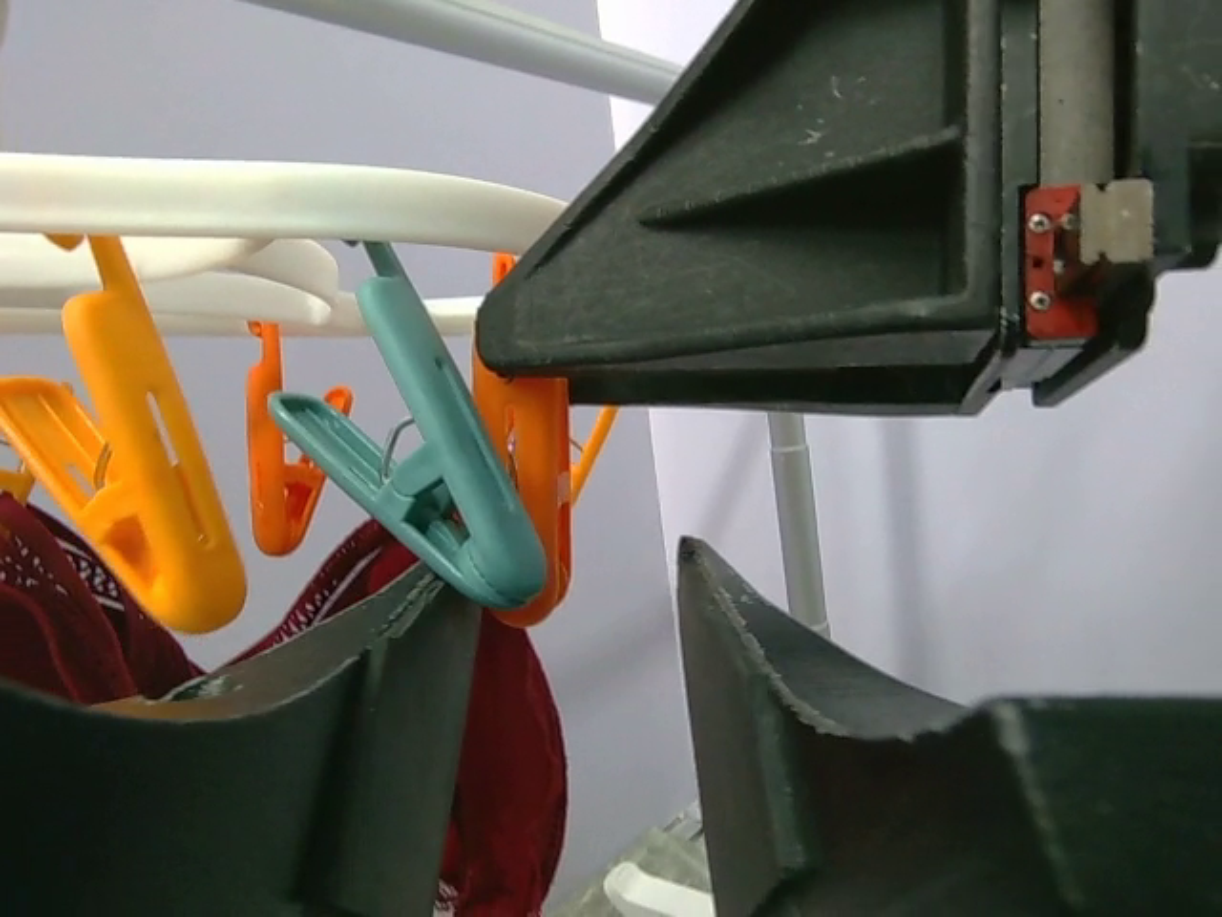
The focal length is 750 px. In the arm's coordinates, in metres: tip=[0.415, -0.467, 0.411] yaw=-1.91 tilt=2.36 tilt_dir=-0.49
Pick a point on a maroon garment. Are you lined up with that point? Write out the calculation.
Maroon garment: at (510, 774)
Where the gripper would land if lowered vertically: (578, 552)
Gap right in the picture ≈ -0.035 m
Gap up in the picture ≈ 0.065 m (measured parallel to the ground, though from here the point appears below the landing spot)
Picture right, in the arm's axes = (cos(yaw), sin(yaw)) = (cos(-1.91), sin(-1.91)) = (-0.333, -0.943)
Picture up, in the arm's axes = (-sin(yaw), cos(yaw)) = (0.943, -0.333)
Move = gap right * picture right + gap up * picture up = -0.035 * (-0.333, -0.943) + 0.065 * (0.943, -0.333) = (0.073, 0.011) m
New position = tip + move = (0.415, -0.467) + (0.073, 0.011) = (0.488, -0.456) m
Length of the move = sqrt(0.073^2 + 0.011^2) = 0.074 m
Lined up (within 0.02 m)? 0.074 >= 0.02, so no
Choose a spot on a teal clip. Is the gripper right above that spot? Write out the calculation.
Teal clip: at (447, 501)
Where the gripper would land if lowered vertically: (578, 552)
Gap right in the picture ≈ -0.019 m
Gap up in the picture ≈ -0.025 m (measured parallel to the ground, though from here the point appears above the landing spot)
Picture right, in the arm's axes = (cos(yaw), sin(yaw)) = (cos(-1.91), sin(-1.91)) = (-0.333, -0.943)
Picture up, in the arm's axes = (-sin(yaw), cos(yaw)) = (0.943, -0.333)
Move = gap right * picture right + gap up * picture up = -0.019 * (-0.333, -0.943) + (-0.025) * (0.943, -0.333) = (-0.017, 0.026) m
New position = tip + move = (0.415, -0.467) + (-0.017, 0.026) = (0.398, -0.441) m
Length of the move = sqrt((-0.017)^2 + 0.026^2) = 0.031 m
Lined up (within 0.02 m)? 0.031 >= 0.02, so no
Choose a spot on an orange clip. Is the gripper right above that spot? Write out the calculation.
Orange clip: at (287, 491)
Where the gripper would land if lowered vertically: (578, 552)
Gap right in the picture ≈ -0.091 m
Gap up in the picture ≈ 0.076 m
Picture right, in the arm's axes = (cos(yaw), sin(yaw)) = (cos(-1.91), sin(-1.91)) = (-0.333, -0.943)
Picture up, in the arm's axes = (-sin(yaw), cos(yaw)) = (0.943, -0.333)
Move = gap right * picture right + gap up * picture up = -0.091 * (-0.333, -0.943) + 0.076 * (0.943, -0.333) = (0.102, 0.061) m
New position = tip + move = (0.415, -0.467) + (0.102, 0.061) = (0.517, -0.406) m
Length of the move = sqrt(0.102^2 + 0.061^2) = 0.119 m
Lined up (within 0.02 m)? 0.119 >= 0.02, so no
